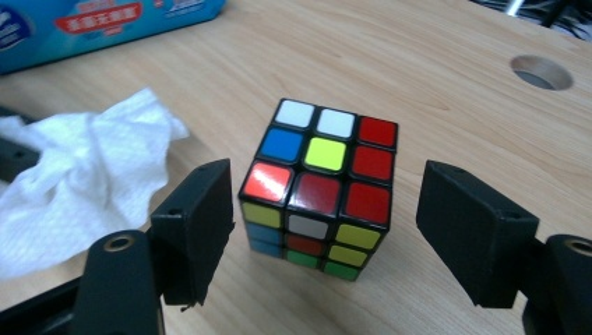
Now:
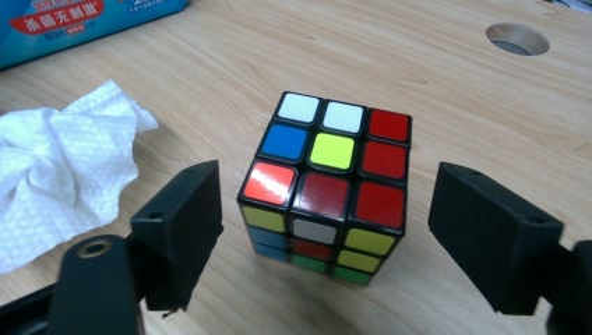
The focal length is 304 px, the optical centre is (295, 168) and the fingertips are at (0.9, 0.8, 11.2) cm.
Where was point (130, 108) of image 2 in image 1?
[164, 116]
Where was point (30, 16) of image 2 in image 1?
[73, 16]
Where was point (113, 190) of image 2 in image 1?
[143, 195]
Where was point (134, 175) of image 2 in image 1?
[164, 182]
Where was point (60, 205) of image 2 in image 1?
[96, 207]
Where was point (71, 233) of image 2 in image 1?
[104, 234]
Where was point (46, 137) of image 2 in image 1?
[87, 141]
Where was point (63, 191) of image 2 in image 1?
[97, 193]
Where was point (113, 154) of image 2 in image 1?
[147, 161]
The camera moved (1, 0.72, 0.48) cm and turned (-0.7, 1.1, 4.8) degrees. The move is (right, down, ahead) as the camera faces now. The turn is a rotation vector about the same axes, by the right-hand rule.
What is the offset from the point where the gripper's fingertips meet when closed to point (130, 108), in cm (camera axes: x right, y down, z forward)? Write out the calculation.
Match in image 1: (164, 116)
Lens distortion: small
With the camera's turn undone = (164, 116) rotated by (0.7, -1.1, -4.8) degrees = (153, 123)
Disparity in x = 153 − 130 = 23 px
Pixels from centre = 153 − 295 = -142 px
Depth = (focal length × move right − pixels from centre × move ahead) ÷ disparity = (304 × 1 − (-142) × 0.48) ÷ 23 = (304 − (-68.16)) ÷ 23 = 372.16 ÷ 23 = 16.2 cm
Right of the camera = (x − centre x) × depth ÷ focal length = (130 − 295) × 16.2 ÷ 304 = -8.8 cm
Down from the camera = (y − centre y) × depth ÷ focal length = (108 − 168) × 16.2 ÷ 304 = -3.2 cm
From the fingertips = (right, down, depth) − fingertips = (-8.8, -3.2, 16.2) − (0.9, 0.8, 11.2) = (-9.7, -4.0, 5.0) cm
Is that point where the fingertips would close? no
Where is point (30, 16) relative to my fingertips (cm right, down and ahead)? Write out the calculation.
Match in image 1: (73, 16)
Lens distortion: small
With the camera's turn undone = (73, 16) rotated by (0.7, -1.1, -4.8) degrees = (50, 29)
Disparity in x = 50 − 30 = 20 px
Pixels from centre = 50 − 295 = -245 px
Depth = (focal length × move right − pixels from centre × move ahead) ÷ disparity = (304 × 1 − (-245) × 0.48) ÷ 20 = (304 − (-117.6)) ÷ 20 = 421.6 ÷ 20 = 21.1 cm
Right of the camera ≈ -18.5 cm
Down from the camera ≈ -10.7 cm
From the fingertips = (right, down, depth) − fingertips = (-18.5, -10.7, 21.1) − (0.9, 0.8, 11.2) = (-19.4, -11.5, 9.9) cm
Is that point where the fingertips would close? no
